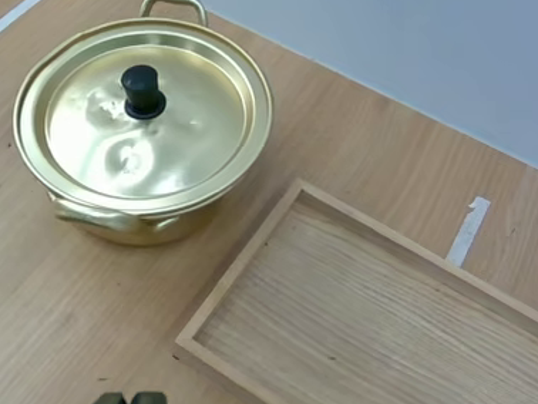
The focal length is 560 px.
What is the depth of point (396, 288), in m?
0.390
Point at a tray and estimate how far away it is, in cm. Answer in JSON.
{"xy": [419, 347], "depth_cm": 37.0}
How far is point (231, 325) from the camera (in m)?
0.371
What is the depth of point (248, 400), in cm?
34.6
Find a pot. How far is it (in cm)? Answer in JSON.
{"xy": [144, 118], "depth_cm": 35.9}
